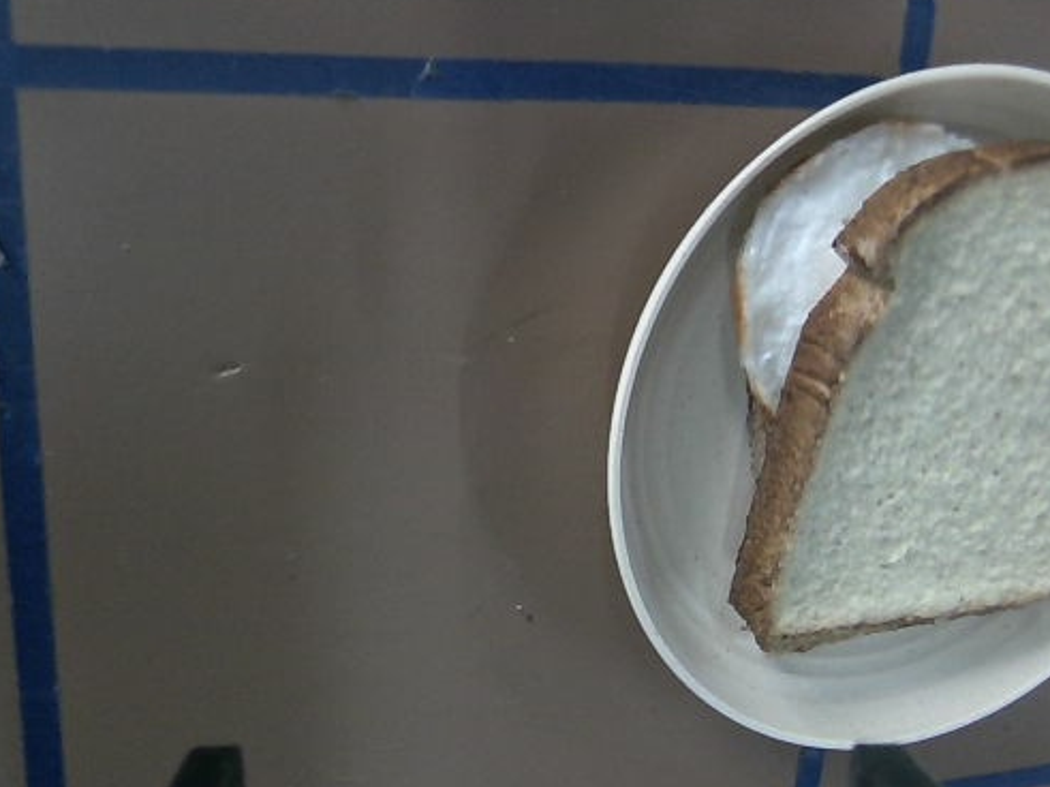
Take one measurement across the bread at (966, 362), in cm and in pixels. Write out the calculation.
Real size ≈ 13.5 cm
Opposite edges: (887, 627), (1032, 143)
Size in pixels = √((1032 - 887)² + (627 - 143)²) = 505 px
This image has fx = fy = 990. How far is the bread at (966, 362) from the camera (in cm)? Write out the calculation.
Distance = focal length × real size / size in pixels = 990 × 13.5 / 505 = 26.5 cm
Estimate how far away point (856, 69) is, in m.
0.273
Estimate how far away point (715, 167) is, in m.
0.269
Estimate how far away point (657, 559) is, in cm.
28.2
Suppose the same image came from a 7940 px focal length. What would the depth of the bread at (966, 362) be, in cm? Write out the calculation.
Distance = focal length × real size / size in pixels = 7940 × 13.5 / 505 = 212.3 cm
